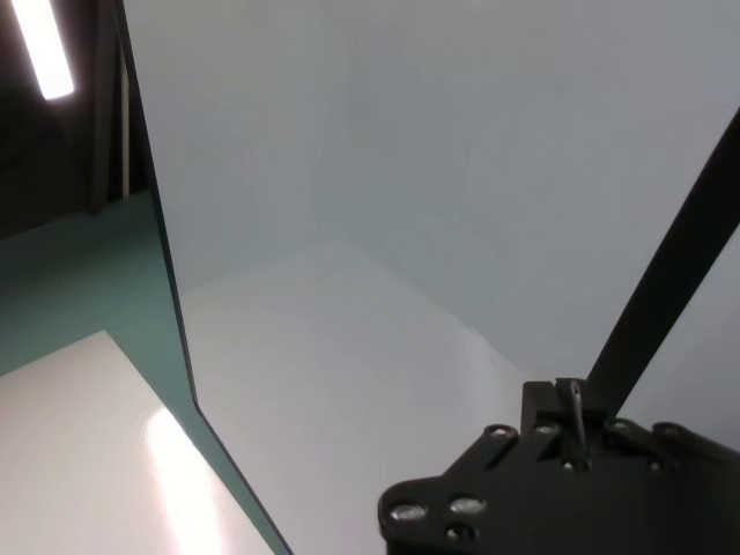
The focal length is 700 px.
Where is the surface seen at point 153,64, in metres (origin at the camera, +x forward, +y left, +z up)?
(0.507, 0.164, 0.160)

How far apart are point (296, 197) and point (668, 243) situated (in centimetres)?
23.3

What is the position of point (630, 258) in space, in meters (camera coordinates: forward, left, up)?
(0.223, -0.079, 0.009)

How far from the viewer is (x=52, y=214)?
6.430 feet

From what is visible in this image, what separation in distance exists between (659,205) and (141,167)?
200.4 cm

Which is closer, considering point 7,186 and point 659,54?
point 659,54

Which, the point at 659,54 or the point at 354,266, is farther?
the point at 354,266

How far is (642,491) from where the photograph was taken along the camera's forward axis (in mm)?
113

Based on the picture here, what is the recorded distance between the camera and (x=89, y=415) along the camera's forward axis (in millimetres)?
1385

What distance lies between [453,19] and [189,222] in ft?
1.31

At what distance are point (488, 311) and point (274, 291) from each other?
22.9 centimetres

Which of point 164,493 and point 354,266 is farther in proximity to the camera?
point 164,493

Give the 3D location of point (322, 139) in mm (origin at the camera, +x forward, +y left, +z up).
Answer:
(345, 29, 73)

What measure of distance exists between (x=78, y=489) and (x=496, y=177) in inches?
48.04

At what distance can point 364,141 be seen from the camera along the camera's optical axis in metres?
0.32

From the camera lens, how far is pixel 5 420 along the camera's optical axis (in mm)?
1381

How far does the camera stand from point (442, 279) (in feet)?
1.01

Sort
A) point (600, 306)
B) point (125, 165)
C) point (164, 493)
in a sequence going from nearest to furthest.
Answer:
point (600, 306) → point (164, 493) → point (125, 165)

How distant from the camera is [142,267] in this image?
1799mm

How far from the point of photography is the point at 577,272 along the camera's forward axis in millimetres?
242

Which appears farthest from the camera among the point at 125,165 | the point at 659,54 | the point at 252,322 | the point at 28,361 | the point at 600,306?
the point at 125,165

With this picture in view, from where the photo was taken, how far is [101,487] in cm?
125.4

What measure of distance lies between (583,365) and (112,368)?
4.568 ft
